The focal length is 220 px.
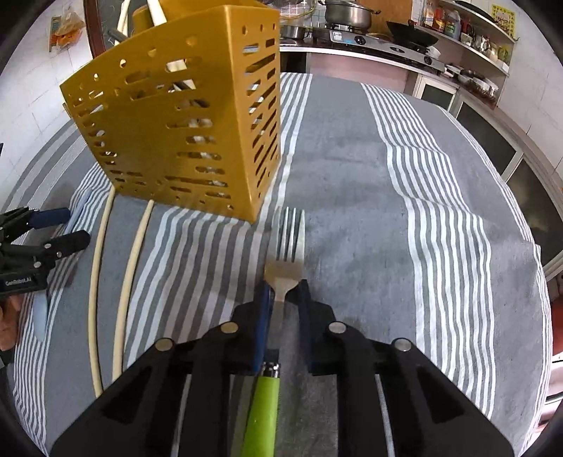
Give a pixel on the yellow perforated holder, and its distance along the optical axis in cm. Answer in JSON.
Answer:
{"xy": [183, 133], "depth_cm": 10.2}

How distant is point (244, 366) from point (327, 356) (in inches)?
1.15

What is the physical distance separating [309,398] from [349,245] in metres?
0.098

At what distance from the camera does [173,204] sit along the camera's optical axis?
160 millimetres

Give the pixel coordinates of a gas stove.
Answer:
(386, 45)

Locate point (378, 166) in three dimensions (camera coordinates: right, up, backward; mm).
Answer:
(92, 62, -185)

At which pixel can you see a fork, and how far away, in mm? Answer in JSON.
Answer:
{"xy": [287, 246], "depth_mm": 135}

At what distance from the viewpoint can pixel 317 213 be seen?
154mm

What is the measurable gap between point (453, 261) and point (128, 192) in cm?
28.3

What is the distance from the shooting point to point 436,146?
0.703 ft

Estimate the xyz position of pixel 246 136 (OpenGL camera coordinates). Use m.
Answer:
(-0.018, 0.049, -0.104)

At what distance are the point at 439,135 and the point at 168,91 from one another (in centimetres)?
33.4

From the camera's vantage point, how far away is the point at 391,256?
0.132 metres

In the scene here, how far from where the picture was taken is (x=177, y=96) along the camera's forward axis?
0.269 feet

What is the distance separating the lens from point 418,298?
0.115 m

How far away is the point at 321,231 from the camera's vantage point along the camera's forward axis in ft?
0.477

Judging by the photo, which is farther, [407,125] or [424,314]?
[407,125]

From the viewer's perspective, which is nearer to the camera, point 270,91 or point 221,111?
point 221,111

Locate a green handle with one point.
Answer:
(262, 414)

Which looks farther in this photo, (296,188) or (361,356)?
(296,188)

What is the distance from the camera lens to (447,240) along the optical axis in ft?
0.441
